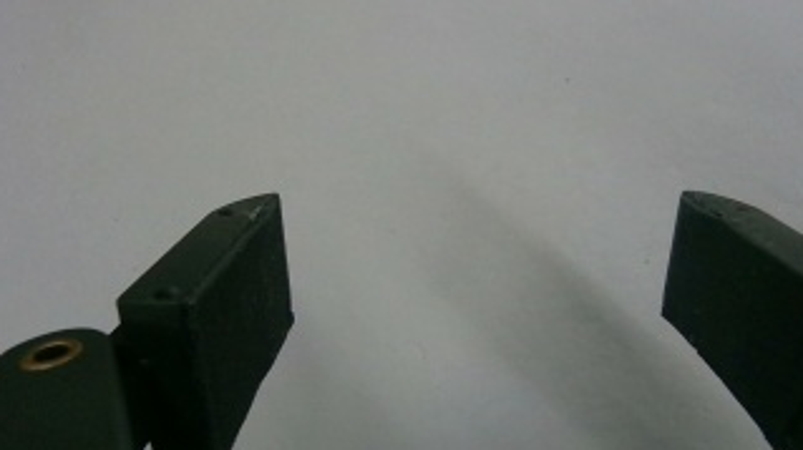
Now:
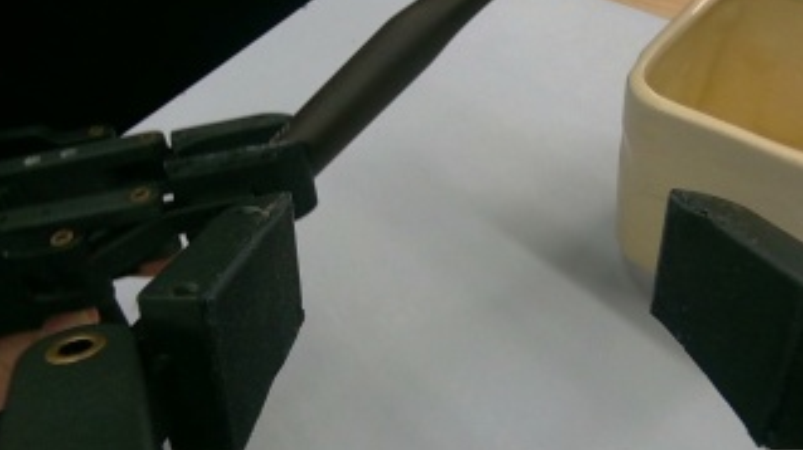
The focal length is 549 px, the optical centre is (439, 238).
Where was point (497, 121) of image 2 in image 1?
out of view
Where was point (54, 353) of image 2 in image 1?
on the gripper
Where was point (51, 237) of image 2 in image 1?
moved
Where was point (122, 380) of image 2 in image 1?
on the gripper
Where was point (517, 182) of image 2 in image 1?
out of view
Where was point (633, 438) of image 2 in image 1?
out of view
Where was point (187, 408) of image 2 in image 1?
on the gripper
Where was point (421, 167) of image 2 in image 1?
out of view
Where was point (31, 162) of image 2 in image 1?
out of view
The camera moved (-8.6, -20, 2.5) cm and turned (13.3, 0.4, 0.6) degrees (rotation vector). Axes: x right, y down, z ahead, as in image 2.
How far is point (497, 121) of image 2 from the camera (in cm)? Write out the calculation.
Same point in image 1: out of view, so can't triangulate
Depth ≈ 34.3 cm
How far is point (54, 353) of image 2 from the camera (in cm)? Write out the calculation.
Same point in image 1: it moves with the camera, so can't triangulate
Depth ≈ 6.7 cm
